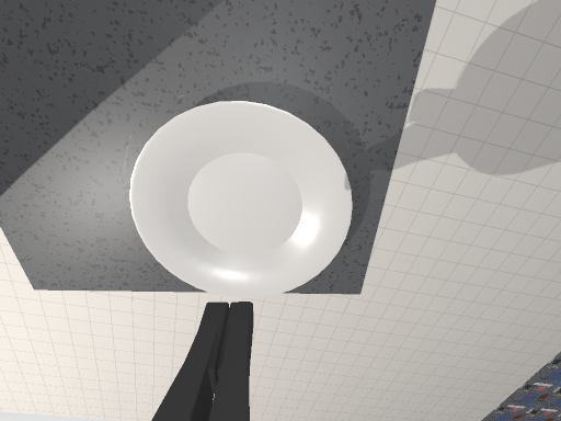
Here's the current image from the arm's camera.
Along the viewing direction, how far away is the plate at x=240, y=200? Approximately 19.9 cm.
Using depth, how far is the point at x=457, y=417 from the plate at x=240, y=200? Approximately 47.1 cm.
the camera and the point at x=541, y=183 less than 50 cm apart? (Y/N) Y.
